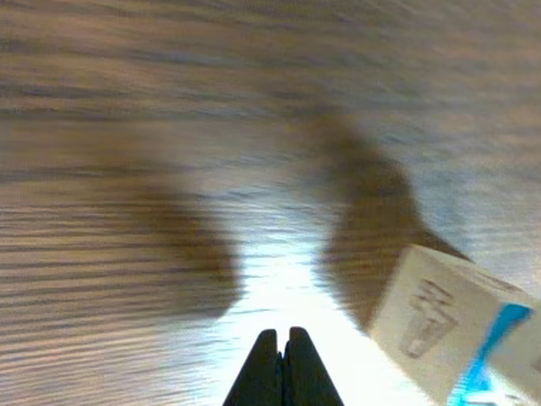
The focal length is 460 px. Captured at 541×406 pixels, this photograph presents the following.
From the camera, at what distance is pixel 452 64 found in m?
0.108

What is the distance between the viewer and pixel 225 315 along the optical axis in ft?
0.347

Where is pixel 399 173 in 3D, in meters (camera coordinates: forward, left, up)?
(0.113, -0.032, 0.007)

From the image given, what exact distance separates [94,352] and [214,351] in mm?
26

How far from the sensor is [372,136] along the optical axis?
106mm

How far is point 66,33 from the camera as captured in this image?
0.075 m

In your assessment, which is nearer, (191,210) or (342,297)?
(191,210)

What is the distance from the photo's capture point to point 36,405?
9.4 cm

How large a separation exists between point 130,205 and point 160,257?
1.3 centimetres

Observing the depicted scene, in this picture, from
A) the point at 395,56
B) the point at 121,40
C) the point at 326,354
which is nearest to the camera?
the point at 121,40

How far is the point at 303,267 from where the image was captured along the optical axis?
11.0 centimetres

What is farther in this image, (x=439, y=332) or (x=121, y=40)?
(x=439, y=332)

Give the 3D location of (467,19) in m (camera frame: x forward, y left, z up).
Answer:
(0.106, -0.047, 0.043)

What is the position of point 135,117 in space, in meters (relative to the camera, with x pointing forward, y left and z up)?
(0.084, 0.024, 0.015)

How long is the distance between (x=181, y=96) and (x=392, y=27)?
0.049m

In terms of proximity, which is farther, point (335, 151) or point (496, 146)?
point (496, 146)

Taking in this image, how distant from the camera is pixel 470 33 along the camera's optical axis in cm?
10.8

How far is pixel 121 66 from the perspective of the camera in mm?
80

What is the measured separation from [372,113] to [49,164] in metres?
0.067

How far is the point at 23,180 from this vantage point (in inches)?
3.14

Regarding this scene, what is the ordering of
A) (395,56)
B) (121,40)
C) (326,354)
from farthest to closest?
(326,354)
(395,56)
(121,40)

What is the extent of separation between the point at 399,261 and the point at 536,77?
0.205 ft
